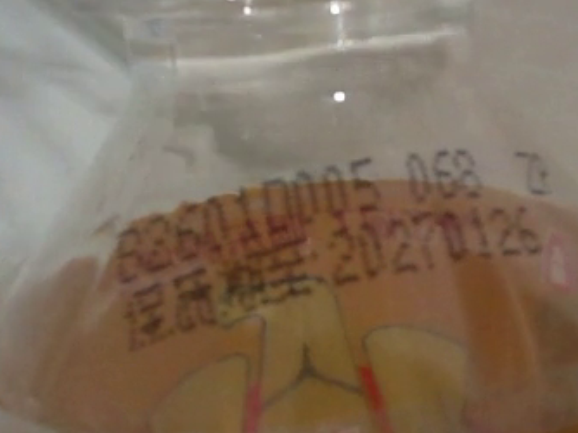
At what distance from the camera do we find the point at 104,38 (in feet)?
1.741

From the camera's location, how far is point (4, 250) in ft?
1.443

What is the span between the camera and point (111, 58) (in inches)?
20.87

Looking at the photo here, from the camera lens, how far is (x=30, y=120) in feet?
1.550

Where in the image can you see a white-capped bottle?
(310, 333)

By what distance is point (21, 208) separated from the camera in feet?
1.490

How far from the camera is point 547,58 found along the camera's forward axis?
1.528ft

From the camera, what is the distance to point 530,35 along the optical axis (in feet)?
1.488

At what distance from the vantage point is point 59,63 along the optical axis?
1.635 feet
